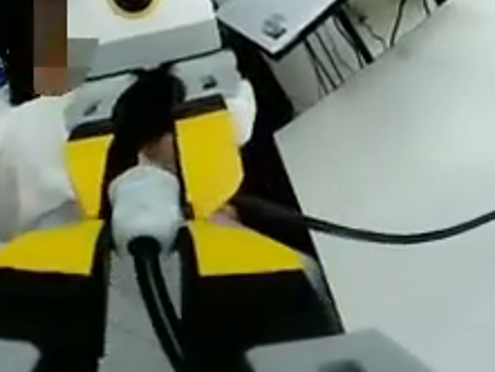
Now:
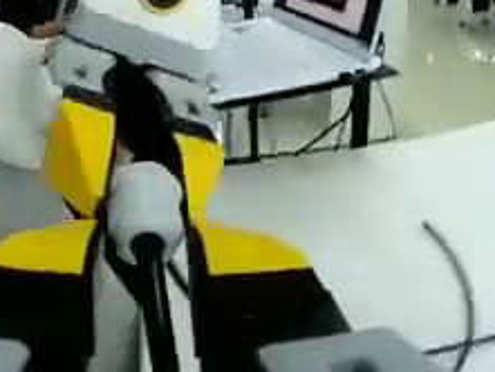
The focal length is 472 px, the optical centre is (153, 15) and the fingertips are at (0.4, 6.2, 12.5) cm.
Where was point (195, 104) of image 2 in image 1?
[213, 76]
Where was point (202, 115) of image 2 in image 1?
[219, 84]
